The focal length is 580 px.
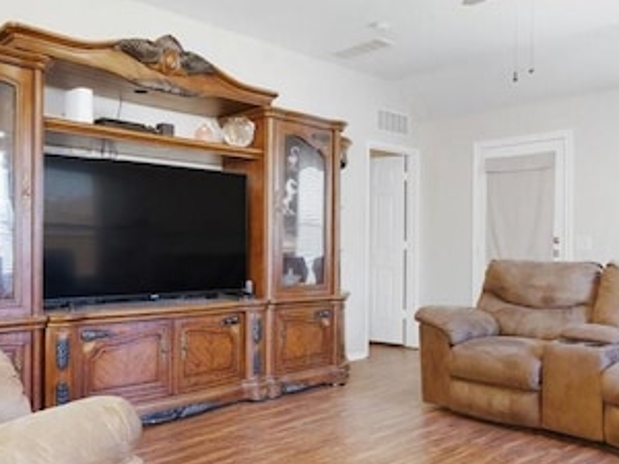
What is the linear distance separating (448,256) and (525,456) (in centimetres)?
334

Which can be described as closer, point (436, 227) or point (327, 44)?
point (327, 44)

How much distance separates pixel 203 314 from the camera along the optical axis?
12.5ft

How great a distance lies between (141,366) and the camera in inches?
137

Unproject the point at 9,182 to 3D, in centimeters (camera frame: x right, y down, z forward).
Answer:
(-161, -26, 305)

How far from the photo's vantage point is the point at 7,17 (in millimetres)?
3446

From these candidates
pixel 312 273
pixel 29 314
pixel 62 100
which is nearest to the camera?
pixel 29 314

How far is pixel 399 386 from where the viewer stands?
15.0 feet

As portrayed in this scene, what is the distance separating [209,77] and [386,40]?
66.1 inches

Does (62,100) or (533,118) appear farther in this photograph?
(533,118)

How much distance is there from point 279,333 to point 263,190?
106 cm

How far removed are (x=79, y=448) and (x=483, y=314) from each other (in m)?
3.36

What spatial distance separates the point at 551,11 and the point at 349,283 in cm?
285

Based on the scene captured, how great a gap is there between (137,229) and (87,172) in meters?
0.48

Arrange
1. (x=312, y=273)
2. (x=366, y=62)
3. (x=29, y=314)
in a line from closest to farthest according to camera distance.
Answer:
1. (x=29, y=314)
2. (x=312, y=273)
3. (x=366, y=62)

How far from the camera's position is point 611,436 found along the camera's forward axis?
313 centimetres

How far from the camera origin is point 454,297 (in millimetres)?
6206

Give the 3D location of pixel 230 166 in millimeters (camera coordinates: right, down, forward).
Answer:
(-614, -503, 4436)

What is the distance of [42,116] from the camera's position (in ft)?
10.4

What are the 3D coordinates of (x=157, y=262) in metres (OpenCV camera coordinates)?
(-1.01, 0.21, 3.83)

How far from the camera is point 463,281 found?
6.15m

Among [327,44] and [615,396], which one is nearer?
[615,396]

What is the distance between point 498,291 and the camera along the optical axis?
14.1ft
